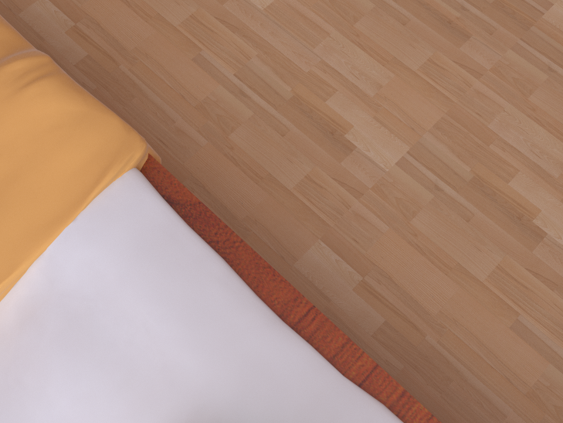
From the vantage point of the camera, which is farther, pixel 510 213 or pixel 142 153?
pixel 510 213

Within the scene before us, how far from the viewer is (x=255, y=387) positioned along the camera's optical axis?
2.79 ft

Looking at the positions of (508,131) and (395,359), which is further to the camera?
(508,131)

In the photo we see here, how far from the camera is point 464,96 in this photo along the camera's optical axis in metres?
1.37

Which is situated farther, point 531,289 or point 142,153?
point 531,289

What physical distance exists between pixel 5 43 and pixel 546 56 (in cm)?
103

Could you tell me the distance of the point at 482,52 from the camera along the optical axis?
1408 mm

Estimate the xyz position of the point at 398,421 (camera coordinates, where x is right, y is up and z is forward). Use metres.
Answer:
(0.14, -0.26, 0.85)

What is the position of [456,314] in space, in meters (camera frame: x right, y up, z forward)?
(0.31, -0.18, 1.20)

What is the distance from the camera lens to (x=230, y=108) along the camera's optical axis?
1.37m

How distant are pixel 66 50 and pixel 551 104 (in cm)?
100

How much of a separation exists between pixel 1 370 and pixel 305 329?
1.29 ft

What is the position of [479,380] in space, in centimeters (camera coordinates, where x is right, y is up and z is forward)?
(34, -28, 115)

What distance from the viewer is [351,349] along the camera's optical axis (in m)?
0.90

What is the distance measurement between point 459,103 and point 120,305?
81 cm

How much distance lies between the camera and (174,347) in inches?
34.1

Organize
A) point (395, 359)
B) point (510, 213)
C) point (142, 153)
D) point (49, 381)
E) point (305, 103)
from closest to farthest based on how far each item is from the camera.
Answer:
point (49, 381) → point (142, 153) → point (395, 359) → point (510, 213) → point (305, 103)

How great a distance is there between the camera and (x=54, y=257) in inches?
36.3

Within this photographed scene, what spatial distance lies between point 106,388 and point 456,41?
39.2 inches

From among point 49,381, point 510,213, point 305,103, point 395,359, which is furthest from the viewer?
point 305,103

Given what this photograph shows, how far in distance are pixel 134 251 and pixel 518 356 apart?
0.68 meters

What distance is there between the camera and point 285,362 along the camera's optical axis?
0.87m

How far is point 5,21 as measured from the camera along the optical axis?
111cm
